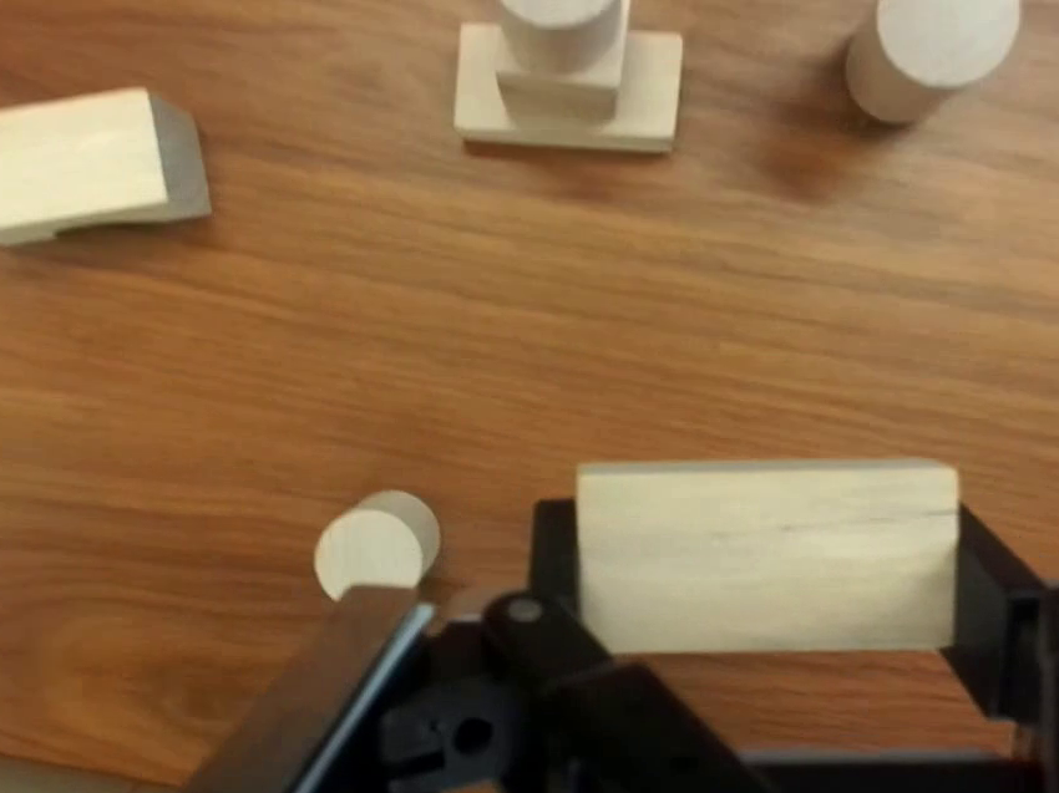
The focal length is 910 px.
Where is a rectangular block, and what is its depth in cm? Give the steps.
Location: (769, 557)
Endpoints: (767, 462), (769, 651)
Size in pixels = sqrt((769 - 767)^2 + (651 - 462)^2) = 189 px
Physical size ≈ 3.1 cm
Distance = focal length * physical size / size in pixels = 910 * 3.1 / 189 = 14.9 cm
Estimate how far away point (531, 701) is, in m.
0.105
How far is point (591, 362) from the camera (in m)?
0.275
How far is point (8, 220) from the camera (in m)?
0.243
